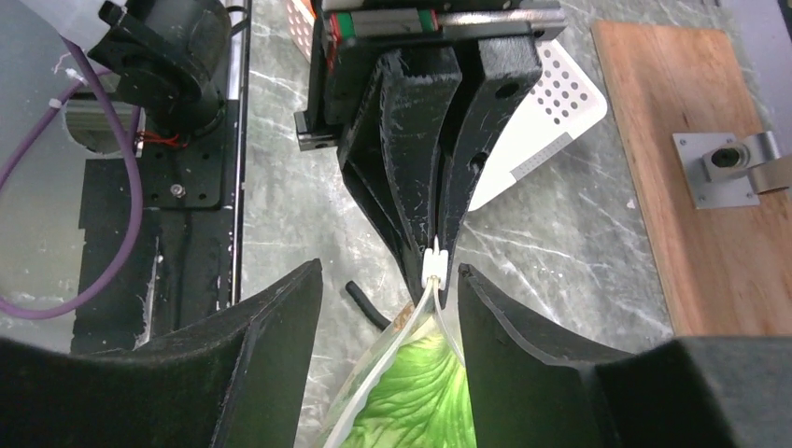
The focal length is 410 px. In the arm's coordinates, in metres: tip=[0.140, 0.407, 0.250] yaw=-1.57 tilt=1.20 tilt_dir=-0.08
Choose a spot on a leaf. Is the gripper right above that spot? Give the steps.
Leaf: pixel (420, 393)
Going straight down, the gripper lands at: (345, 324)
Gap right in the picture ≈ 0.026 m
Gap up in the picture ≈ -0.046 m
Picture right, in the arm's axes = (cos(yaw), sin(yaw)) = (cos(-1.57), sin(-1.57)) = (0.001, -1.000)
Picture up, in the arm's axes = (-sin(yaw), cos(yaw)) = (1.000, 0.001)
Move = gap right × picture right + gap up × picture up = 0.026 × (0.001, -1.000) + (-0.046) × (1.000, 0.001) = (-0.046, -0.026) m
New position = tip + move = (0.140, 0.407) + (-0.046, -0.026) = (0.094, 0.381) m
Length of the move = √((-0.046)² + (-0.026)²) = 0.053 m
Lined up (within 0.02 m)? 0.053 ≥ 0.02, so no
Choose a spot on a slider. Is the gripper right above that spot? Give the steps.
Slider: pixel (434, 264)
Going straight down, the gripper lands at: (345, 324)
Gap right in the picture ≈ 0.022 m
Gap up in the picture ≈ 0.008 m
Picture right, in the arm's axes = (cos(yaw), sin(yaw)) = (cos(-1.57), sin(-1.57)) = (0.001, -1.000)
Picture up, in the arm's axes = (-sin(yaw), cos(yaw)) = (1.000, 0.001)
Move = gap right × picture right + gap up × picture up = 0.022 × (0.001, -1.000) + 0.008 × (1.000, 0.001) = (0.008, -0.022) m
New position = tip + move = (0.140, 0.407) + (0.008, -0.022) = (0.148, 0.385) m
Length of the move = √(0.008² + (-0.022)²) = 0.023 m
Lined up (within 0.02 m)? 0.023 ≥ 0.02, so no
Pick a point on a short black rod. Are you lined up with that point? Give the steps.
Short black rod: pixel (363, 302)
Going straight down, the gripper lands at: (345, 324)
Gap right in the picture ≈ 0.015 m
Gap up in the picture ≈ 0.019 m
Picture right, in the arm's axes = (cos(yaw), sin(yaw)) = (cos(-1.57), sin(-1.57)) = (0.001, -1.000)
Picture up, in the arm's axes = (-sin(yaw), cos(yaw)) = (1.000, 0.001)
Move = gap right × picture right + gap up × picture up = 0.015 × (0.001, -1.000) + 0.019 × (1.000, 0.001) = (0.019, -0.015) m
New position = tip + move = (0.140, 0.407) + (0.019, -0.015) = (0.159, 0.392) m
Length of the move = √(0.019² + (-0.015)²) = 0.024 m
Lined up (within 0.02 m)? 0.024 ≥ 0.02, so no
